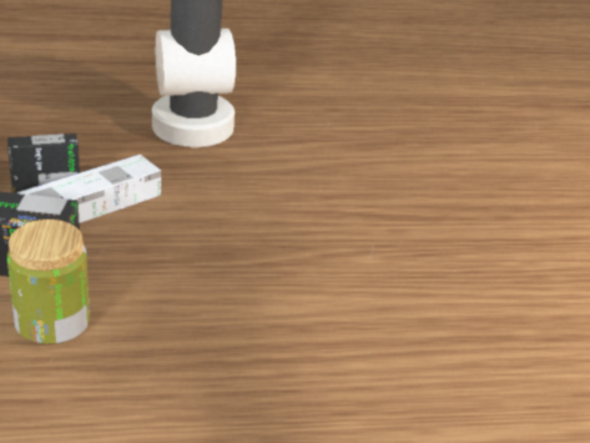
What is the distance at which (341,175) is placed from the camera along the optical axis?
1305 millimetres

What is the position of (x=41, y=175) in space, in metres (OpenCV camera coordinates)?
(-0.323, -0.059, 1.194)

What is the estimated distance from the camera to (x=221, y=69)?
50.93 inches

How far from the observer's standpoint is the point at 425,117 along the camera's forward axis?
1.473m

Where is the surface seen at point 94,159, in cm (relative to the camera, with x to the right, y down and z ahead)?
(-27.6, -8.6, 128.9)

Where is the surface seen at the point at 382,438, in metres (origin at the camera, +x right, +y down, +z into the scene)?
(0.083, 0.206, 0.897)

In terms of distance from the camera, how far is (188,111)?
1.329m

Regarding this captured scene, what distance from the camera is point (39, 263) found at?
0.908m

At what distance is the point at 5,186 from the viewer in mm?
1213

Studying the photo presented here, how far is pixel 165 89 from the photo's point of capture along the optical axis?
1291mm

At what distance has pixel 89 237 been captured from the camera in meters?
1.132

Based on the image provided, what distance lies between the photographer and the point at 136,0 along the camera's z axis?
1.794 m
